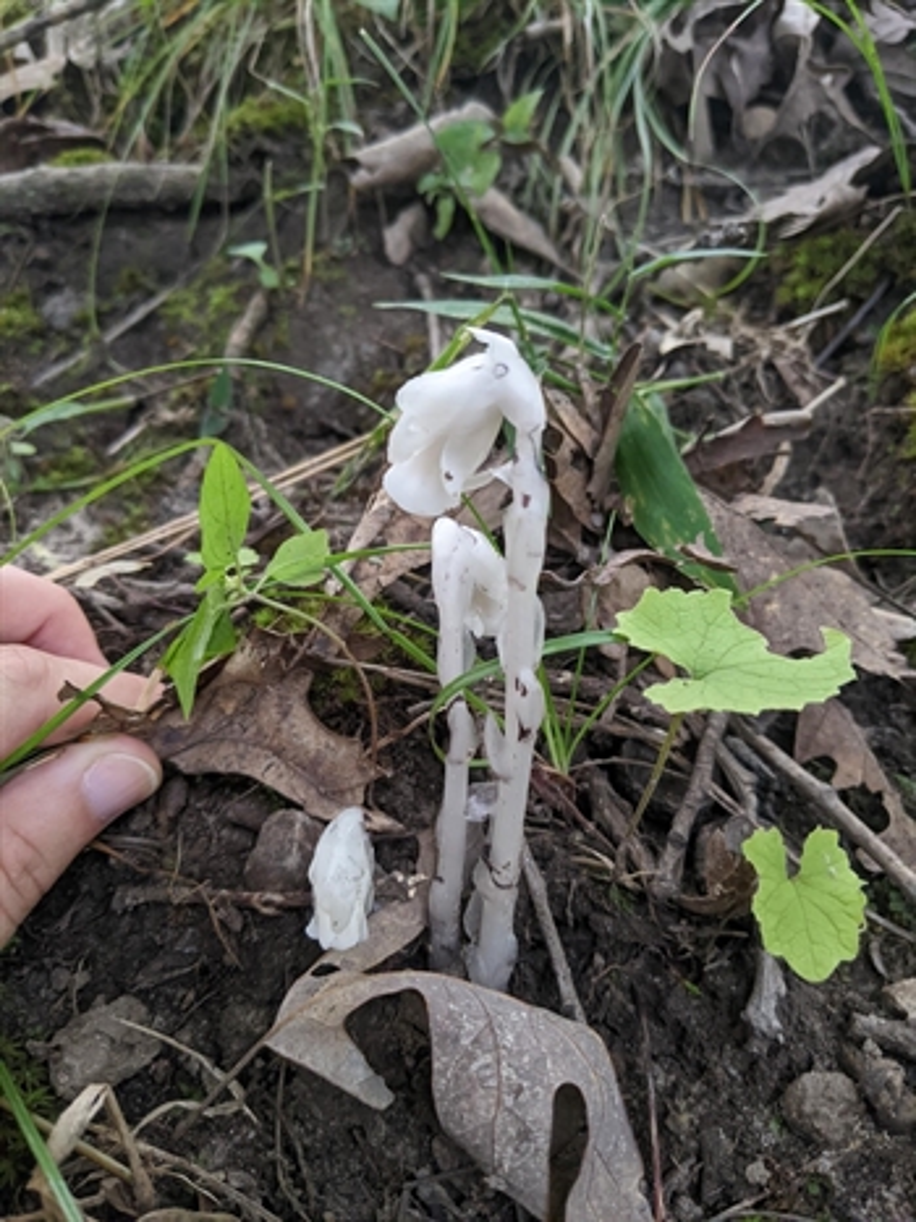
<question>Range to the green leaf at pixel (728, 655)?</question>
<answer>About 0.26 meters.</answer>
<question>The ghost pipe plant at pixel (438, 488) nearer to the lens than the small stone at pixel (823, 1108)? Write 1 for yes and 0 for no.</question>
<answer>1</answer>
<question>Could you tell me how far apart the ghost pipe plant at pixel (438, 488) and the white stem at pixel (516, 715) really are?</question>
<answer>About 0.04 meters.</answer>
<question>How far away does the green plant sprout at pixel (752, 689) sit from the point where this was shot?</question>
<answer>About 0.25 meters.</answer>
